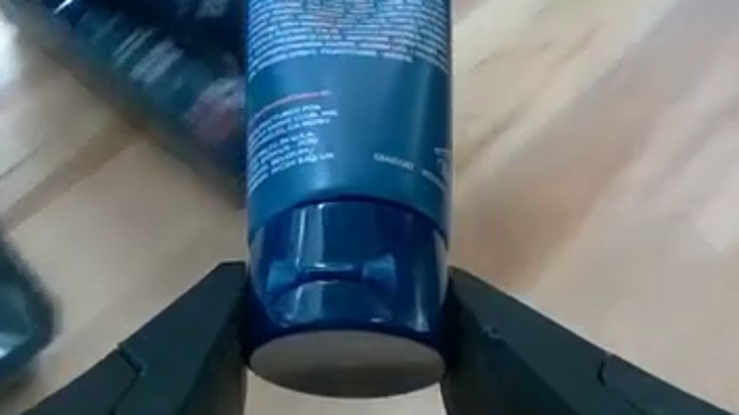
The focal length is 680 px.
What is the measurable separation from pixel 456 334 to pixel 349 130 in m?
0.031

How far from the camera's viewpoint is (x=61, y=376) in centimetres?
19.9

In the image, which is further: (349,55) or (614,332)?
(614,332)

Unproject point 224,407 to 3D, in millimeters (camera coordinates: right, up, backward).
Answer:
(-18, -25, -84)

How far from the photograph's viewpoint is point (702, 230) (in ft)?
0.886

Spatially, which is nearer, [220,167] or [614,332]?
[220,167]

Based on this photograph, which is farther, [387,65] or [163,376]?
[387,65]

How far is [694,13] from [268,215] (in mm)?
295

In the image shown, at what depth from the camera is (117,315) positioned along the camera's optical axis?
8.32 inches

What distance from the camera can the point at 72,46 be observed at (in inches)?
7.90

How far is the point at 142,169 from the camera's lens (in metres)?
0.236

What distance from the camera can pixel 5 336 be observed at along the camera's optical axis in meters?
0.157

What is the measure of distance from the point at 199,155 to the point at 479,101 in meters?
0.121

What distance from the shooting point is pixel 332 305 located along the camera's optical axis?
0.087 meters

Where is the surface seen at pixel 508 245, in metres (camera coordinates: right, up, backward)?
(0.048, -0.013, -0.251)

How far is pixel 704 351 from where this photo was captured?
0.246 meters

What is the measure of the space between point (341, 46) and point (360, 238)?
3.0cm

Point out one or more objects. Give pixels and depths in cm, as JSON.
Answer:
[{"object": "dark blue tube", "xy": [339, 140], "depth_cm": 9.5}]
